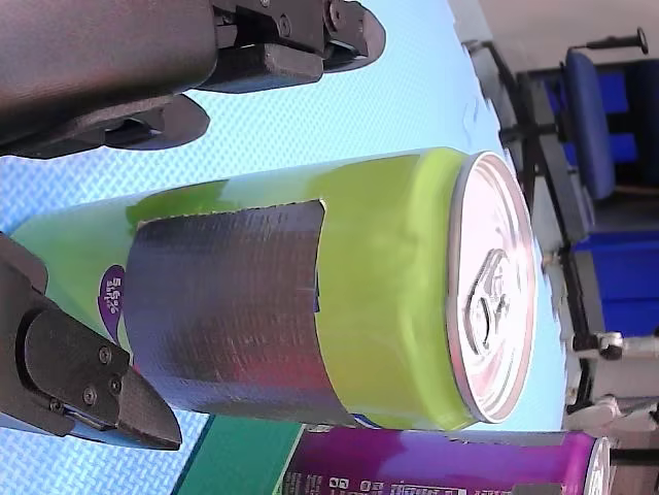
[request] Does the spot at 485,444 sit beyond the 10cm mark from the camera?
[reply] Yes.
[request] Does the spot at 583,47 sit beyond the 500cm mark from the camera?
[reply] No.
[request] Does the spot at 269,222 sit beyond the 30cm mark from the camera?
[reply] No.
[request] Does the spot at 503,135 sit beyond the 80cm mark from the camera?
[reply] Yes.
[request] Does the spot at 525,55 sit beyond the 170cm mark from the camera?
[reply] Yes.
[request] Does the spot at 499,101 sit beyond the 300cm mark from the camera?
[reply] No.
